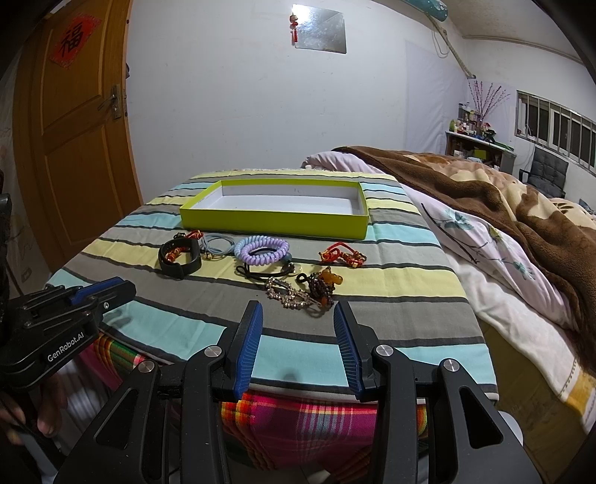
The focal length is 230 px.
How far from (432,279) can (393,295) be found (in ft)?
0.187

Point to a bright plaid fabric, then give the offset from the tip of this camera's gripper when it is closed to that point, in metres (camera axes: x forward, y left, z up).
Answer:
(298, 413), offset (-0.011, 0.000, -0.067)

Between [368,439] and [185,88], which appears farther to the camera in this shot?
[185,88]

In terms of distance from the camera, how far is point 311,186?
0.422 metres

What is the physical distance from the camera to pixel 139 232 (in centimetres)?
33.9

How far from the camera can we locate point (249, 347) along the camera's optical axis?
0.287 ft

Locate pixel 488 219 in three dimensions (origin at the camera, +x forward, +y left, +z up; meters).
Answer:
(0.435, -0.496, 0.078)

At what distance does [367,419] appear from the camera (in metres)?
0.110

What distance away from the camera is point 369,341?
0.282ft

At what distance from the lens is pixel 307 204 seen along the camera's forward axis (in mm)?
397

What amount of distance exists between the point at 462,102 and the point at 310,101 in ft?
6.439

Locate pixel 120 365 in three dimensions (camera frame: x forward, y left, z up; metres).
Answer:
(0.135, 0.151, -0.100)

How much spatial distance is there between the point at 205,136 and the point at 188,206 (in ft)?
3.791

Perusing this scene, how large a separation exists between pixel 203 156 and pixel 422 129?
1919 mm

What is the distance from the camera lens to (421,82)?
144.7 cm

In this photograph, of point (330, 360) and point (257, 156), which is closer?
point (330, 360)

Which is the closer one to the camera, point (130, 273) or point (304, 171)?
point (130, 273)

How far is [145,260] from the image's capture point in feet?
0.870
